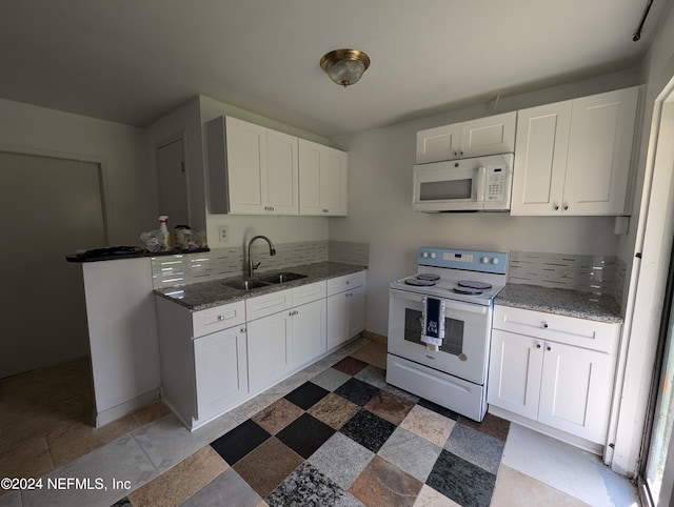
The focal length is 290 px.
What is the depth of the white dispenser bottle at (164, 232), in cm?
218.5
